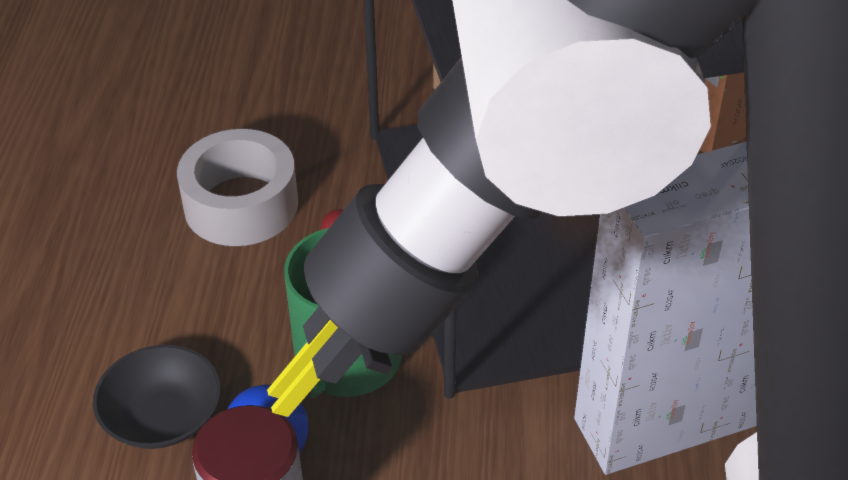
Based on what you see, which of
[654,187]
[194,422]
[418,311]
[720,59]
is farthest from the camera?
[194,422]

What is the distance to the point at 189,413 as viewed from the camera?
1.07m

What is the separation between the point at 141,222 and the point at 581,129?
735 millimetres

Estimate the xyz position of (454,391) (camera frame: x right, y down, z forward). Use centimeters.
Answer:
(2.5, 12.4, 108.1)

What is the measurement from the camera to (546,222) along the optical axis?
1212mm

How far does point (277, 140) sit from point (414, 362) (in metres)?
0.27

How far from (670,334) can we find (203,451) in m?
0.34

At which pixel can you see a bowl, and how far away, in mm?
(156, 396), 1083 mm

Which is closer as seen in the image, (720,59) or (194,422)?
(720,59)

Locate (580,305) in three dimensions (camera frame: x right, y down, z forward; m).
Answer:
(0.136, 0.057, 1.142)

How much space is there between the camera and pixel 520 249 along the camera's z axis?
3.901 ft

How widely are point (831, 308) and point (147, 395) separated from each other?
61.9 cm

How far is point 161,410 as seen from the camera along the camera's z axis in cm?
107.3

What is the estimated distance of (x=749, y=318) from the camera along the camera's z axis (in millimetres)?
946

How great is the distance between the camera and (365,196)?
2.159 ft

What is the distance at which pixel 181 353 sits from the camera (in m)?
1.09

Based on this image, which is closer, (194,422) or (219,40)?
(194,422)

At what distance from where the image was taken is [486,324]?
44.42 inches
